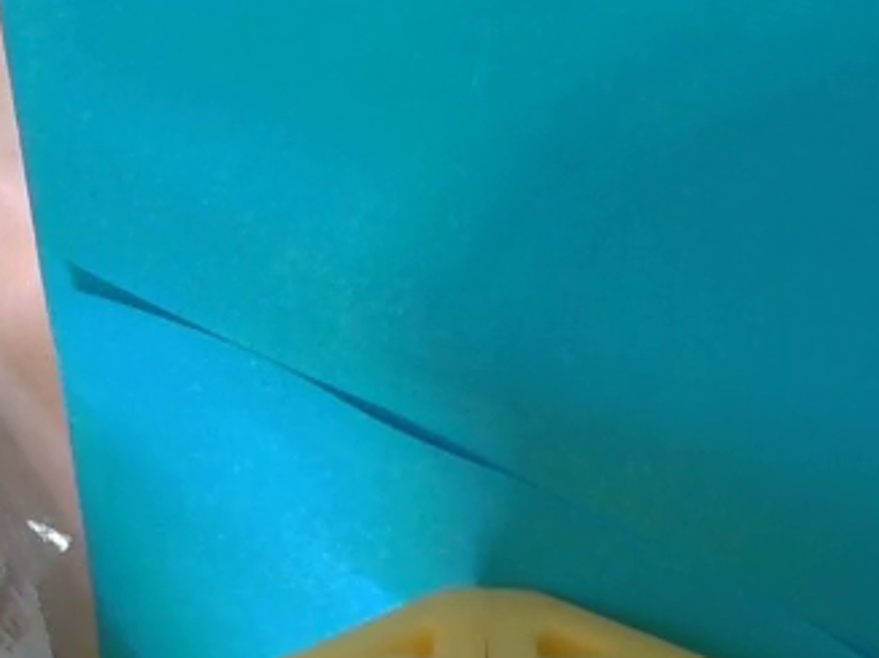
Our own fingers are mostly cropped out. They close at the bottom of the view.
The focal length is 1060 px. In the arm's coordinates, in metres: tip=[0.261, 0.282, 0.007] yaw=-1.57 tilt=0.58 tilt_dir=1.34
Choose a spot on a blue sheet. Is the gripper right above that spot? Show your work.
Blue sheet: pixel (683, 79)
Going straight down, the gripper lands at: (497, 640)
Offset right in the picture ≈ 0.016 m
Offset up in the picture ≈ 0.052 m
Picture right, in the arm's axes = (cos(yaw), sin(yaw)) = (cos(-1.57), sin(-1.57)) = (0.001, -1.000)
Picture up, in the arm's axes = (-sin(yaw), cos(yaw)) = (1.000, 0.001)
Move = offset right · picture right + offset up · picture up = 0.016 · (0.001, -1.000) + 0.052 · (1.000, 0.001) = (0.052, -0.016) m
Goal = tip + move = (0.261, 0.282) + (0.052, -0.016) = (0.313, 0.266) m
Length of the move = √(0.052² + (-0.016)²) = 0.054 m
Lined up (within 0.02 m)? 0.054 ≥ 0.02, so no
